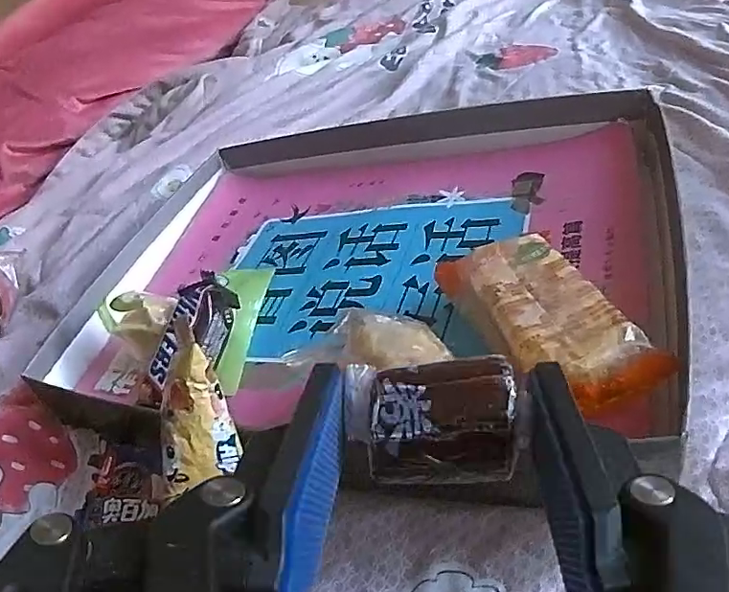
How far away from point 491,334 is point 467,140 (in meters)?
0.170

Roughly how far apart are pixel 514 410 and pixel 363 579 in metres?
0.104

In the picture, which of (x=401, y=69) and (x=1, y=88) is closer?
(x=401, y=69)

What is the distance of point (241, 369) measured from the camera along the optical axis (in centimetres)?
26.8

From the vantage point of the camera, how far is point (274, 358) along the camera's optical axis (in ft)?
0.877

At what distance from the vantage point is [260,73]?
0.599 m

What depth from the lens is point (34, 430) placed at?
269 millimetres

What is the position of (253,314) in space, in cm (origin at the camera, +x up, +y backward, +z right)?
(-1.0, -28.7, -5.5)

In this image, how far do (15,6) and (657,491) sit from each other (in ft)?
10.076

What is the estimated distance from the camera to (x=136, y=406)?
222 millimetres

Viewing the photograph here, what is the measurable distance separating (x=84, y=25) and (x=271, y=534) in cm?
95.1

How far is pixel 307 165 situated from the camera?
0.398 meters

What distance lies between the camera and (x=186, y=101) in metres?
0.601

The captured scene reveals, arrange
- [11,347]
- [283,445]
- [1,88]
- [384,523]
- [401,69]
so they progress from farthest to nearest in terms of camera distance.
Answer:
[1,88] → [401,69] → [11,347] → [384,523] → [283,445]

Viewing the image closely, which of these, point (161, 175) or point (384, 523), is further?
point (161, 175)

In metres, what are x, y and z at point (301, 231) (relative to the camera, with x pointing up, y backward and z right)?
(0.038, -0.347, -0.038)

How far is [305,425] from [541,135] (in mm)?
274

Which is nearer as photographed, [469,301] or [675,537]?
[675,537]

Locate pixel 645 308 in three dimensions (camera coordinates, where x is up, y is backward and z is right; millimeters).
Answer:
(-7, -210, 108)

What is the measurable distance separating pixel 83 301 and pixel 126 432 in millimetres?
109

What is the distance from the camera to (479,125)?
337mm

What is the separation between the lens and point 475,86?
0.453m

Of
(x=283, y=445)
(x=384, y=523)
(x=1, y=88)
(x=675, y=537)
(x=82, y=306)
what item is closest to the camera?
(x=675, y=537)
